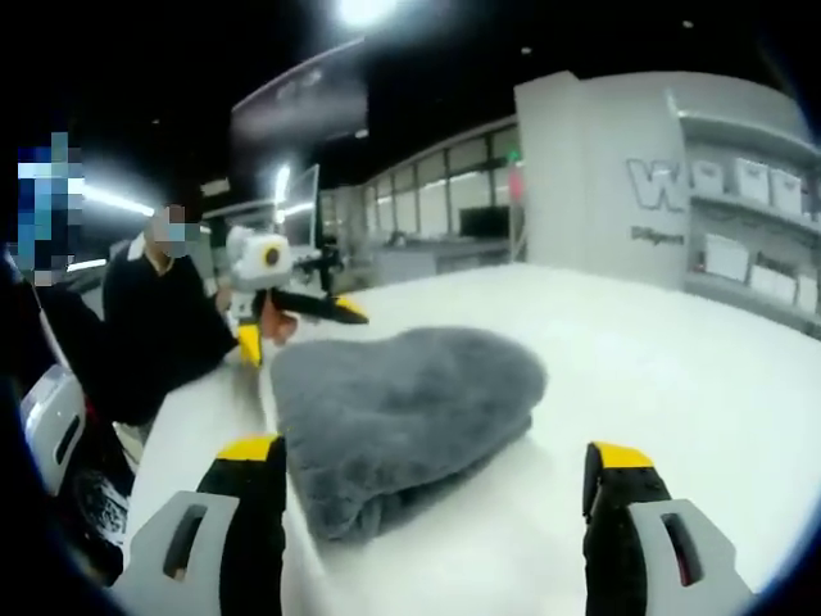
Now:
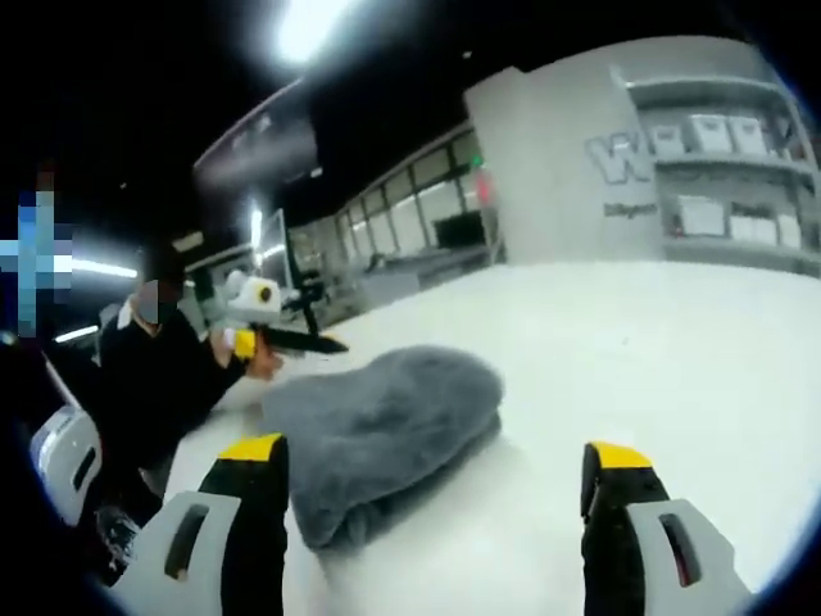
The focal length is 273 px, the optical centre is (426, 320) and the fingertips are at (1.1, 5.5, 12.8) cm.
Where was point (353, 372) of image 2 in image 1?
[384, 342]
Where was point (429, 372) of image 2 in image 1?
[473, 355]
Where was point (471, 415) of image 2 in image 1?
[515, 407]
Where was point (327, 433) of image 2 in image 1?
[354, 407]
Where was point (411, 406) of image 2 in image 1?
[450, 388]
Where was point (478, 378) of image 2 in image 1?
[526, 369]
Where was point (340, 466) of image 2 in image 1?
[369, 447]
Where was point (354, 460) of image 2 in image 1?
[385, 441]
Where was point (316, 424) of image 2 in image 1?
[342, 394]
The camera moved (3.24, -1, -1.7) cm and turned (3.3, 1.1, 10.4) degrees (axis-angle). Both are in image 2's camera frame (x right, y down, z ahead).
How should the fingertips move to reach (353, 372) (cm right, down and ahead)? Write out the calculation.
In image 1: (384, 342)
Lens distortion: too large to triangulate
Depth by eye ≈ 28.0 cm
Right of the camera ≈ -7.8 cm
Down from the camera ≈ 5.6 cm
From the fingertips = (right, down, depth) − fingertips = (-7.8, 5.6, 28.0) − (1.1, 5.5, 12.8) = (-8.9, 0.1, 15.2) cm
Between the fingers? no
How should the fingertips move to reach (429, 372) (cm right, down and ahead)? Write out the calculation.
In image 1: (473, 355)
Lens distortion: small
Corrected for the turn = (473, 355) rotated by (-3.3, -1.1, -10.4) degrees = (475, 362)
Shift in x = 475 − 429 = 46 px
Pixels from centre = 475 − 426 = 49 px
Depth = (focal length × move right − pixels from centre × move ahead) / shift = (273 × 3.24 − 49 × (-1.7)) / 46 = (884.52 − (-83.3)) / 46 = 967.82 / 46 = 21.0 cm
Right of the camera = (x − centre x) × depth / focal length = (429 − 426) × 21.0 / 273 = 0.2 cm
Down from the camera = (y − centre y) × depth / focal length = (372 − 320) × 21.0 / 273 = 4.0 cm
From the fingertips = (right, down, depth) − fingertips = (0.2, 4.0, 21.0) − (1.1, 5.5, 12.8) = (-0.9, -1.5, 8.2) cm
Between the fingers? no
